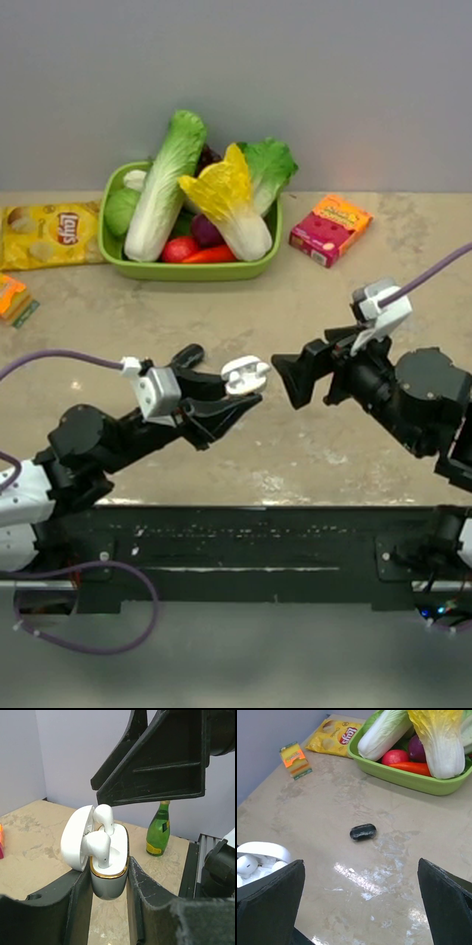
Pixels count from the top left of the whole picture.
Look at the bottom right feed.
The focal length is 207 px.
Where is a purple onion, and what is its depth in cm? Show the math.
Pixel: (417, 747)
Edge pixels: (412, 737), (418, 761)
Span in the image = √((418 − 412)² + (761 − 737)²) = 25 px
Actual span ≈ 6.1 cm
Depth = focal length × actual span / span in the image = 207 × 6.1 / 25 = 50.5 cm
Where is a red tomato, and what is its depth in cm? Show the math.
Pixel: (395, 757)
Edge pixels: (381, 759), (407, 754)
Span in the image = √((407 − 381)² + (759 − 754)²) = 26 px
Actual span ≈ 6.9 cm
Depth = focal length × actual span / span in the image = 207 × 6.9 / 26 = 54.9 cm
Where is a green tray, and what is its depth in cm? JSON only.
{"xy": [426, 788], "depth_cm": 52.5}
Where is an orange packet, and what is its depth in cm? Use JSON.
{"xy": [295, 760], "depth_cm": 67.1}
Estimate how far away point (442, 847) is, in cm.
46.9
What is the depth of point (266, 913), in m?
0.09
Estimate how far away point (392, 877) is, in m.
0.46
